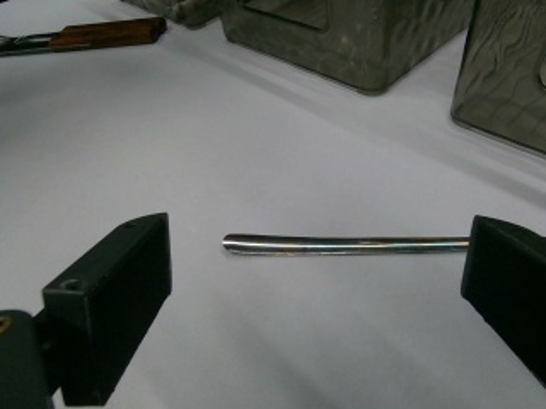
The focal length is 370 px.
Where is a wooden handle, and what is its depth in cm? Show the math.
Pixel: (132, 31)
Endpoints: (51, 40), (165, 29)
Size in pixels = √((165 − 51)² + (40 − 29)²) = 115 px
True size ≈ 10.2 cm
Distance = focal length × true size / size in pixels = 370 × 10.2 / 115 = 32.8 cm
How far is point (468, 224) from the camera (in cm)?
15.2
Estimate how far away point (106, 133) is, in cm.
23.2
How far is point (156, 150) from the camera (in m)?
0.214
